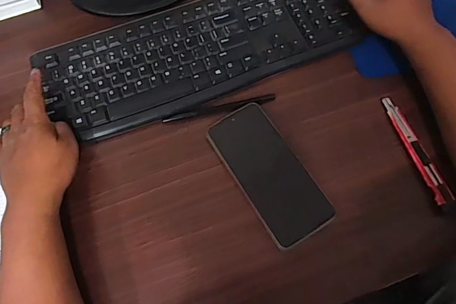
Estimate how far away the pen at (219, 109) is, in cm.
47.7
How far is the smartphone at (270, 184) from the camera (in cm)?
43.2
